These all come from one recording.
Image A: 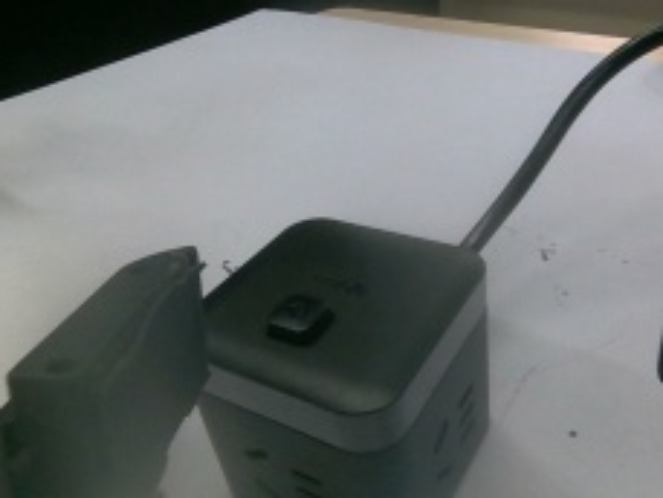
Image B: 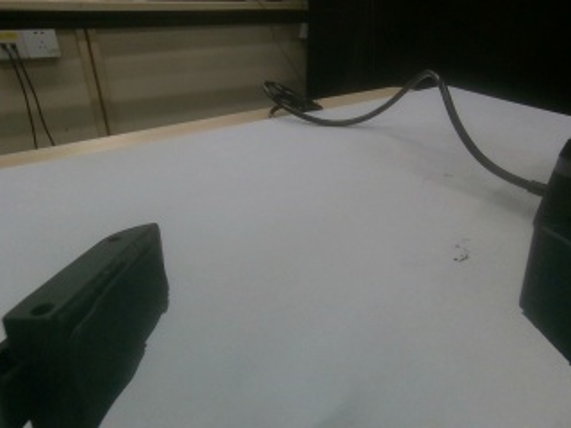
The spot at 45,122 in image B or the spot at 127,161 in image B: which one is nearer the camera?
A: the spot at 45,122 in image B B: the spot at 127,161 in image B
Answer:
B: the spot at 127,161 in image B
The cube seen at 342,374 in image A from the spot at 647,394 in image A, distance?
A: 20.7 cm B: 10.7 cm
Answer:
B: 10.7 cm
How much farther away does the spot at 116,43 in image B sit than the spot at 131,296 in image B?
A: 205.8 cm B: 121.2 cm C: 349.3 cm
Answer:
B: 121.2 cm
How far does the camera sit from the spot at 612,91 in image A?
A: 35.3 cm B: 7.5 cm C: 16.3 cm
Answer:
A: 35.3 cm
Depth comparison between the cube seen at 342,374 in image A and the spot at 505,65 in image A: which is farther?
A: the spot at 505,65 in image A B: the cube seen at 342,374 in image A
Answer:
A: the spot at 505,65 in image A
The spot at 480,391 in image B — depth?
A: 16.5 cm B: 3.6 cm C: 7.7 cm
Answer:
A: 16.5 cm
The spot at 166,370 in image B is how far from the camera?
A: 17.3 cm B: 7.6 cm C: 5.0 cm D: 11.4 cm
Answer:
A: 17.3 cm
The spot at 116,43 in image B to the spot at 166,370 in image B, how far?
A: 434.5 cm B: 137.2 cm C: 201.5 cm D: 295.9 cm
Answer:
B: 137.2 cm
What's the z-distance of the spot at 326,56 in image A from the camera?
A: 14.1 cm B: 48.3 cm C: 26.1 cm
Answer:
B: 48.3 cm
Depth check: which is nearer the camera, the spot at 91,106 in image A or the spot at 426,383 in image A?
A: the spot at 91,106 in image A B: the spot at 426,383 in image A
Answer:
B: the spot at 426,383 in image A
